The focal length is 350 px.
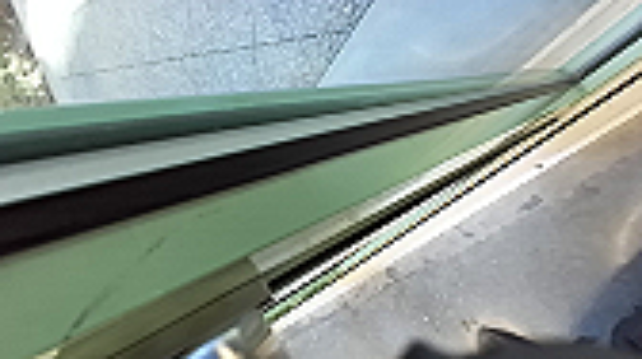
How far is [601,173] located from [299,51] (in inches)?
36.69

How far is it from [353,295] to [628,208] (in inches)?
39.24

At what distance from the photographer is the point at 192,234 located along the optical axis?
0.16 metres

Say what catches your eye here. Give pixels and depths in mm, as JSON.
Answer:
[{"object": "green frame member", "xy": [181, 238], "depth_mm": 154}]

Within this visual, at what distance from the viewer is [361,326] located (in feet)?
4.92

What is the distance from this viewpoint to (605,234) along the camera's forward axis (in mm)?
823

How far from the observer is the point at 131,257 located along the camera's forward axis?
0.14 metres

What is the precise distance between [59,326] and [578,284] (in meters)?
1.09

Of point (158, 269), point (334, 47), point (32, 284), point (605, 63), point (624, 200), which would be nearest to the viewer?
point (32, 284)

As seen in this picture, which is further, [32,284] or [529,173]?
[529,173]

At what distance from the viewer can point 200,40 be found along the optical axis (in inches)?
56.28

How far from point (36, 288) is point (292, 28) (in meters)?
1.20

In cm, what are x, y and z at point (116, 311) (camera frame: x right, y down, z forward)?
(-9.3, 6.0, 15.8)

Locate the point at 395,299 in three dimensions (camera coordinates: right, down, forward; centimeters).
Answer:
(29.0, 46.5, 132.9)

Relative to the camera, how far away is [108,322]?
0.526 ft

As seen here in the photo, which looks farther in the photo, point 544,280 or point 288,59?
point 288,59

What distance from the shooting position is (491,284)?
1.05m

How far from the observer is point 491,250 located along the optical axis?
1023 millimetres
